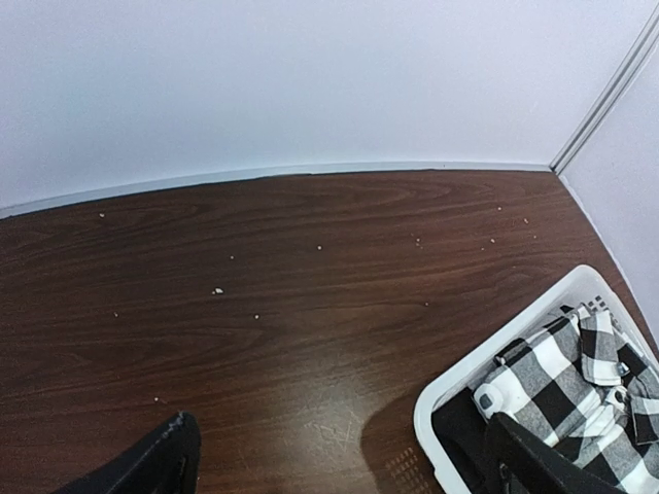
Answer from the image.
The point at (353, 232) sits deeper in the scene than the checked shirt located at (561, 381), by 19.5 cm.
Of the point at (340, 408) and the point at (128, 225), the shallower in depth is the point at (340, 408).
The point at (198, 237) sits 41.7 cm from the camera.
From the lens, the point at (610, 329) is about 29.6 cm away.
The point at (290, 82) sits 41.4 cm from the camera.
